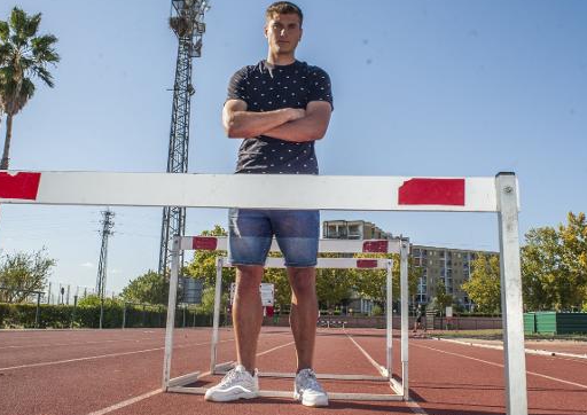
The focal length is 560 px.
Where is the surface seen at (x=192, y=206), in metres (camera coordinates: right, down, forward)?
(-0.35, 0.00, 1.89)

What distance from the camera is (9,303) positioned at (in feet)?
69.9

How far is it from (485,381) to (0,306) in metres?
18.7

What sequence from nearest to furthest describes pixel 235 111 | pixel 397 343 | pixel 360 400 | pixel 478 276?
pixel 235 111
pixel 360 400
pixel 397 343
pixel 478 276

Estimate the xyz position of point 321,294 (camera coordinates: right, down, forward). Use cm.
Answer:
(309, 958, 6252)

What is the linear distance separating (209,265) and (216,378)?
45910 mm

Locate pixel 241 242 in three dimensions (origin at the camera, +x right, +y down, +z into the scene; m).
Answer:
(-0.30, 0.20, 3.15)

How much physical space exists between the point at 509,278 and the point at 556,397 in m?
4.39

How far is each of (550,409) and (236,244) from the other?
311cm

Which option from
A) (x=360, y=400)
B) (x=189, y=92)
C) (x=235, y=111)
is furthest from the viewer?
(x=189, y=92)

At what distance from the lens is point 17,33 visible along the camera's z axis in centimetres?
2391

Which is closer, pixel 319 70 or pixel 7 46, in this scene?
pixel 319 70

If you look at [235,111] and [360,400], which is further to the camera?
[360,400]

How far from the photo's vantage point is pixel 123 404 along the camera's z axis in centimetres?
380

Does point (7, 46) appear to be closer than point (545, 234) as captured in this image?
Yes

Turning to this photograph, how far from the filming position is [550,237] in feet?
154

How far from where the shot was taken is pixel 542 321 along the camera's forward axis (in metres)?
37.7

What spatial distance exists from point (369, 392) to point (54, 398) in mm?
2590

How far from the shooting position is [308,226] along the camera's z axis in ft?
10.2

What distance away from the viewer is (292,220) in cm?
310

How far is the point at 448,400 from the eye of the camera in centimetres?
481

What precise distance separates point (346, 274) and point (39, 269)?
129ft

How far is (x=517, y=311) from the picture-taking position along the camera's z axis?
1.74 metres
